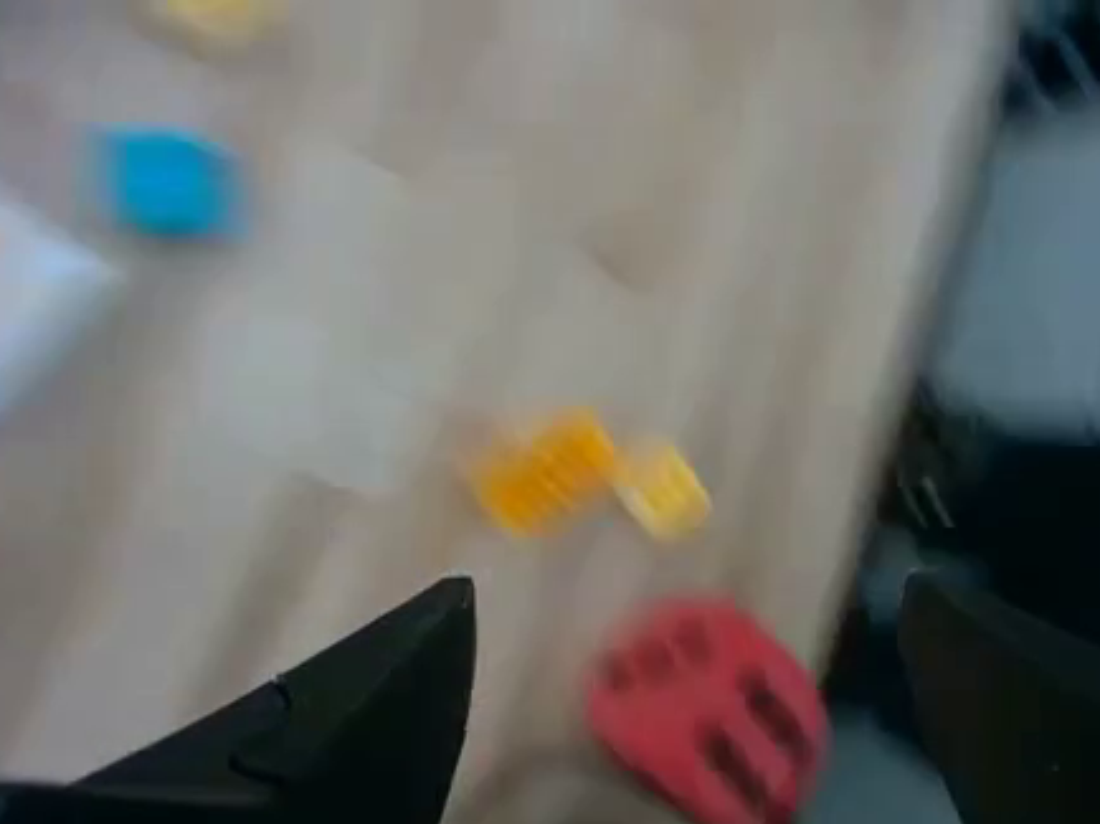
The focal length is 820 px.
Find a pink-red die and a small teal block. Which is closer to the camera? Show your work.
Pink-red die: pixel (705, 698), depth ≈ 34.7 cm
Small teal block: pixel (171, 168), depth ≈ 28.1 cm
Depths: 28.1 < 34.7
Closer to the camera: small teal block
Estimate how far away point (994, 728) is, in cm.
8.5
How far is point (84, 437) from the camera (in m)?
0.289
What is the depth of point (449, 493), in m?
0.361
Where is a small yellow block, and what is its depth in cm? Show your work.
Position in the image: (660, 490)
Edges: (634, 514), (693, 474)
Size in pixels = √((693 − 634)² + (514 − 474)²) = 71 px
True size ≈ 3.6 cm
Distance from the camera = focal length × true size / size in pixels = 820 × 3.6 / 71 = 41.6 cm
